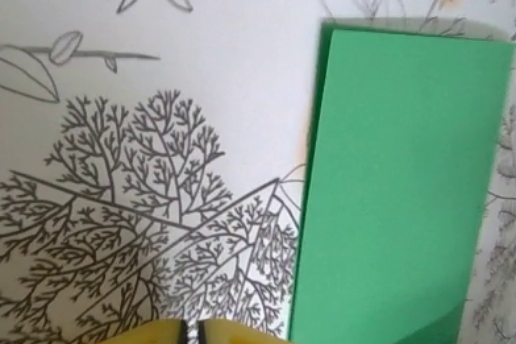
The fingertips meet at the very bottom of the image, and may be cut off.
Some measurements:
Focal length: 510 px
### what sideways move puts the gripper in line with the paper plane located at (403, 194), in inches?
2.3 inches right, approximately.

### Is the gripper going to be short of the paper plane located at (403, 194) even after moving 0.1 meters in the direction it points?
Nope.

